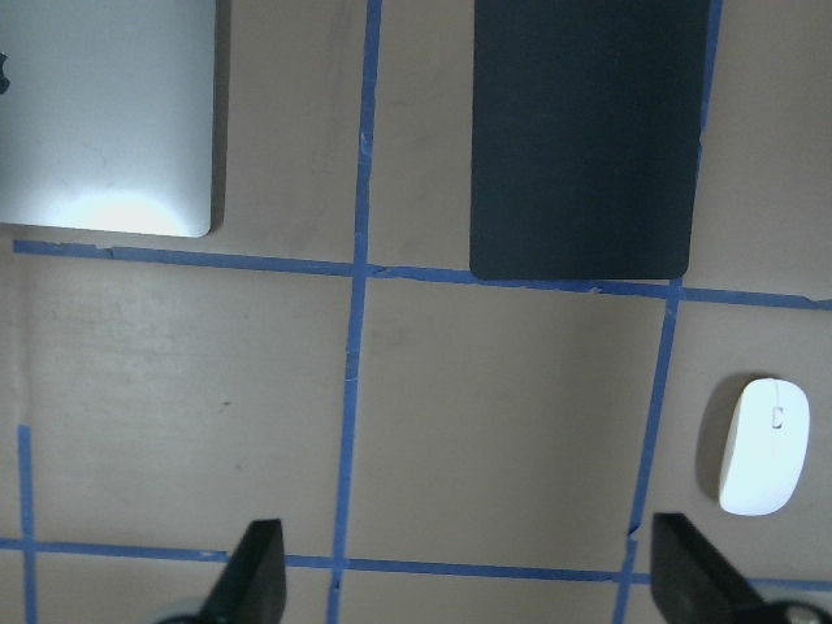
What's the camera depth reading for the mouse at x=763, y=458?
46.7 centimeters
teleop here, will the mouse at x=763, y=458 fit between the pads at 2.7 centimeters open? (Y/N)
N
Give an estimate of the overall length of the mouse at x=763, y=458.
11.2 centimeters
